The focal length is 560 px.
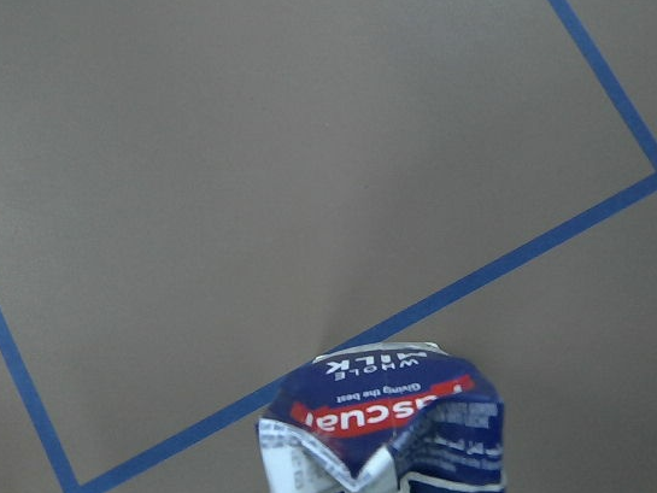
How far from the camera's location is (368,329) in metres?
0.33

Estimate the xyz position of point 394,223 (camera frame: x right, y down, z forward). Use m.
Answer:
(0.040, -0.014, 0.340)

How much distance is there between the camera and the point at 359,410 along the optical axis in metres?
0.17

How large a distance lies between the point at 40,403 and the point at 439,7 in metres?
0.35

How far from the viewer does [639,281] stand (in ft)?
1.07

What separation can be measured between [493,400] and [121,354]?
270 mm

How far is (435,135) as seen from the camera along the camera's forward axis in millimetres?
345

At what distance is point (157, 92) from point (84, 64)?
0.170 ft

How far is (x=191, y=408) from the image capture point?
0.34 m

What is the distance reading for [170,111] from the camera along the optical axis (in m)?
0.36

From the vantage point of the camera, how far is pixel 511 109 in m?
0.34

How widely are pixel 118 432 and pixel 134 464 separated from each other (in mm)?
21

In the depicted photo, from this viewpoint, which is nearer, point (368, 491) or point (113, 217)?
point (368, 491)

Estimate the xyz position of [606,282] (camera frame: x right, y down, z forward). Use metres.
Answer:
(0.165, 0.021, 0.326)

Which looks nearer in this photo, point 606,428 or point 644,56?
point 606,428

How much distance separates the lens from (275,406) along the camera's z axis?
17.6 centimetres

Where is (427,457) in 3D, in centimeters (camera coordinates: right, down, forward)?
(2.5, 5.3, 14.1)

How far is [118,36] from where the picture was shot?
36.8cm

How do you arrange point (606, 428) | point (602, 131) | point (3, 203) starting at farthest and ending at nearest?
point (3, 203) > point (602, 131) > point (606, 428)

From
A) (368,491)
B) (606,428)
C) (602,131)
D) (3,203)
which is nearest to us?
(368,491)

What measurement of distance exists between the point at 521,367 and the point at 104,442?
0.822ft

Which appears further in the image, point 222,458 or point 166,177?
point 166,177

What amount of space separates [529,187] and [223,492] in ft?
0.84
